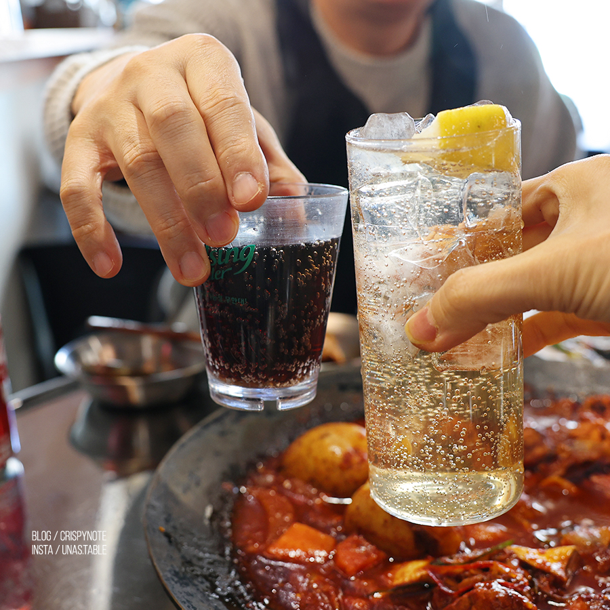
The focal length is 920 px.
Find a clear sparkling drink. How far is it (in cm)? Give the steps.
Position in the image: (459, 384)
Opposite edges: (418, 154), (453, 522)
Span in the image = sqrt((453 - 418)^2 + (522 - 154)^2) = 370 px
Physical span ≈ 13.9 cm
Depth = focal length * physical span / span in the image = 920 * 13.9 / 370 = 34.6 cm
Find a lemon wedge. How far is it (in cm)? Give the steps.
Position in the image: (474, 139)
Opposite edges: (416, 133), (518, 146)
Span in the image = sqrt((518 - 416)^2 + (146 - 133)^2) = 103 px
Physical span ≈ 3.6 cm
Depth = focal length * physical span / span in the image = 920 * 3.6 / 103 = 32.2 cm
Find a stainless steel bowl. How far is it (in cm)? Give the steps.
Position in the image: (132, 367)
Opposite edges: (55, 362), (202, 370)
Span in the image = sqrt((202 - 55)^2 + (370 - 362)^2) = 147 px
Physical span ≈ 10.7 cm
Depth = focal length * physical span / span in the image = 920 * 10.7 / 147 = 67.0 cm
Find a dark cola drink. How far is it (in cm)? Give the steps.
Position in the image: (266, 311)
Opposite edges: (230, 383), (301, 243)
Span in the image = sqrt((301 - 230)^2 + (383 - 243)^2) = 157 px
Physical span ≈ 6.4 cm
Depth = focal length * physical span / span in the image = 920 * 6.4 / 157 = 37.5 cm
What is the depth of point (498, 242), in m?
0.340
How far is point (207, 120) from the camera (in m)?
0.359
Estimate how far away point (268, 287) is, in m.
0.370
